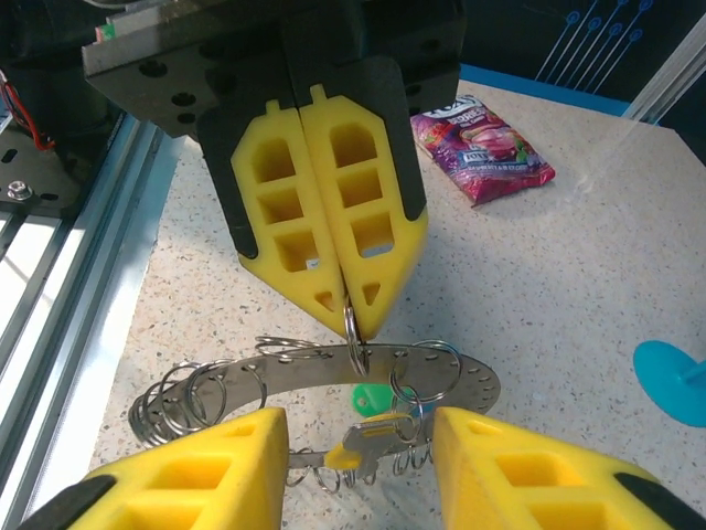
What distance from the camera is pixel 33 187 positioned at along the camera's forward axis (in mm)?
302

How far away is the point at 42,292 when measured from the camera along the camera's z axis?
0.268m

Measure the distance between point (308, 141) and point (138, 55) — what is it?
0.153 ft

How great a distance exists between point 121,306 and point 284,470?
232 millimetres

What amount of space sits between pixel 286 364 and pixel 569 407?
0.270m

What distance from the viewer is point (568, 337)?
35.5 cm

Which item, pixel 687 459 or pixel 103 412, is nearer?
pixel 103 412

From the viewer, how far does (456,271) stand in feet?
1.211

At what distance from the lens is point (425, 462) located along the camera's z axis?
26.3 cm

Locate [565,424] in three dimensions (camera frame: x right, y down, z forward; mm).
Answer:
(149, 110, 304)

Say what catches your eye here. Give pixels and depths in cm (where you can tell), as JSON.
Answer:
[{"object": "keyring", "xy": [277, 370]}, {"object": "keys", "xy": [370, 441]}, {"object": "green tag", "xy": [374, 399], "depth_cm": 27.6}]

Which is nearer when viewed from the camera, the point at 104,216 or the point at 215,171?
the point at 215,171

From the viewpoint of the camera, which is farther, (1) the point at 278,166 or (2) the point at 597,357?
(2) the point at 597,357

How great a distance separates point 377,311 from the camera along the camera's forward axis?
11.5cm

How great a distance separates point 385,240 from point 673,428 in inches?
13.34

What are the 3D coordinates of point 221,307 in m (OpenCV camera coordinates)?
(-0.090, 0.026, 0.292)

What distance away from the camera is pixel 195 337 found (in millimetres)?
274

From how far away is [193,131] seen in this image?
14.2 cm
